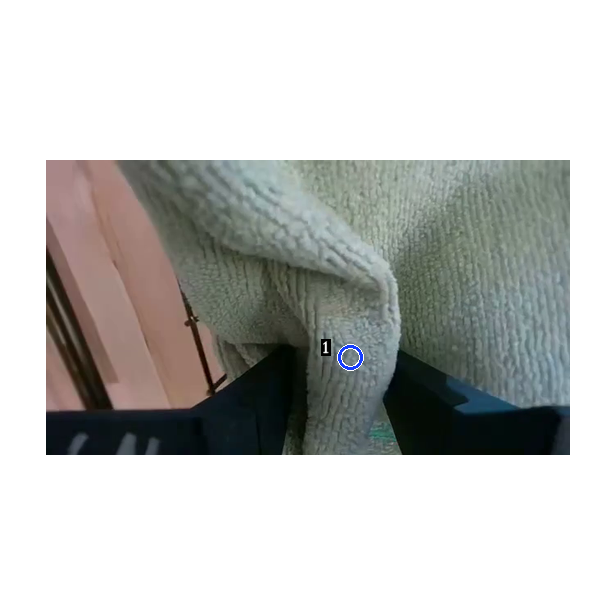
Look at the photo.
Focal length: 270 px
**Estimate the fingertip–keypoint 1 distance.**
about 1.3in

